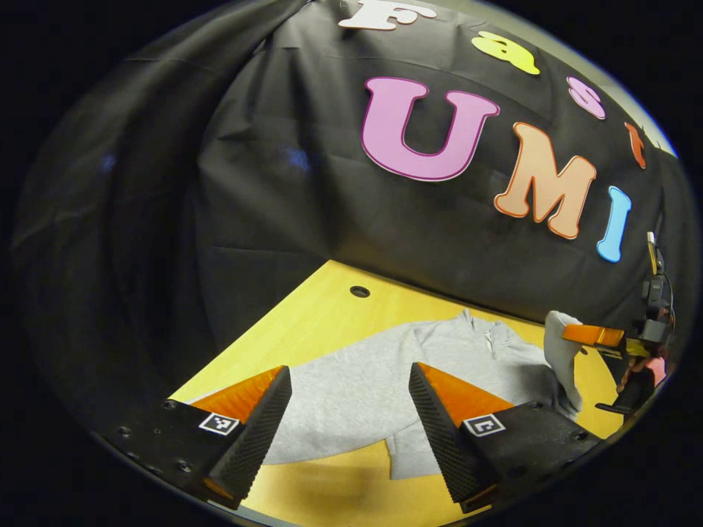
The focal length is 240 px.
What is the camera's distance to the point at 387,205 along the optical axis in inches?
22.22

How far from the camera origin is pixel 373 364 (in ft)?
1.11

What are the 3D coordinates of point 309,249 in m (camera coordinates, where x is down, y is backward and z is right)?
(-0.043, -0.651, -0.118)

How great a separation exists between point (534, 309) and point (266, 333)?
74.9 centimetres

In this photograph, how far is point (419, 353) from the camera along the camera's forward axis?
1.241ft

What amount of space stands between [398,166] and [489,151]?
234 millimetres

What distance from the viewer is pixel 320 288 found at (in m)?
0.53

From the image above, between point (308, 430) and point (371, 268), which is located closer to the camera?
point (308, 430)

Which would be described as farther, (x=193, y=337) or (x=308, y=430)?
(x=193, y=337)

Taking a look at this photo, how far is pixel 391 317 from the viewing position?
0.48 m

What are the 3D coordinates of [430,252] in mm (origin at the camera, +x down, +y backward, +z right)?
(-32, -589, 208)

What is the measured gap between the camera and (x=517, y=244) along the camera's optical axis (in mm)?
512

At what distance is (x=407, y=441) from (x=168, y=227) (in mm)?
657

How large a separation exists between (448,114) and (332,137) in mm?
295

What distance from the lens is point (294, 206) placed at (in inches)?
23.15

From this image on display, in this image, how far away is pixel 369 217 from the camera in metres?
0.59

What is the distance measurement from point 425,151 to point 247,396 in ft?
1.92

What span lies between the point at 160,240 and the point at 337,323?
0.46 metres

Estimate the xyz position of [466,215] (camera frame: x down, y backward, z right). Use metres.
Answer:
(-0.136, -0.521, 0.285)

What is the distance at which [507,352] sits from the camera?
403 millimetres

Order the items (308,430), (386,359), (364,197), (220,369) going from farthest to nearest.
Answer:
(364,197) → (386,359) → (220,369) → (308,430)

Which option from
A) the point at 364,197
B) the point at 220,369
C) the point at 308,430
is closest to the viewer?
the point at 308,430
